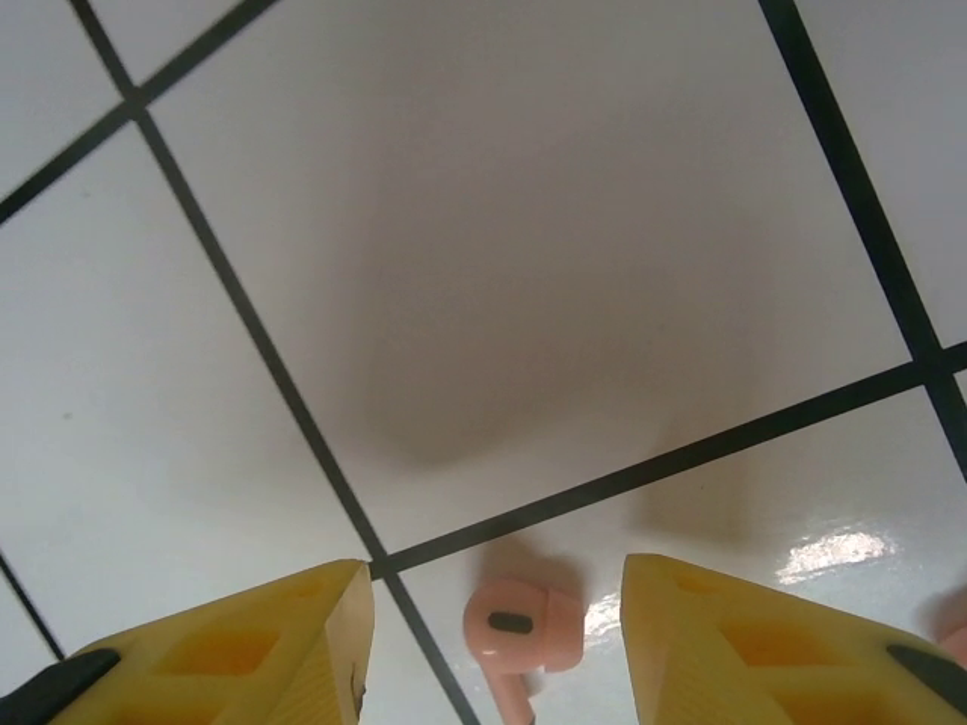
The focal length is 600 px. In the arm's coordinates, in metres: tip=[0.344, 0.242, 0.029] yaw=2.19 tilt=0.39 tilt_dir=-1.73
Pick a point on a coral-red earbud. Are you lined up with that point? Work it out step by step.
Coral-red earbud: pixel (522, 623)
Going straight down, the gripper lands at: (521, 537)
Error right in the image ~ 0.001 m
Error up in the image ~ -0.014 m
Image right, in the arm's axes = (cos(yaw), sin(yaw)) = (cos(2.19), sin(2.19)) = (-0.580, 0.814)
Image up, in the arm's axes = (-sin(yaw), cos(yaw)) = (-0.814, -0.580)
Move = error right * image right + error up * image up = 0.001 * (-0.580, 0.814) + (-0.014) * (-0.814, -0.580) = (0.011, 0.009) m
New position = tip + move = (0.344, 0.242) + (0.011, 0.009) = (0.355, 0.251) m
Length of the move = sqrt(0.011**2 + 0.009**2) = 0.014 m
Lined up (within 0.02 m)? 0.014 < 0.02, so yes
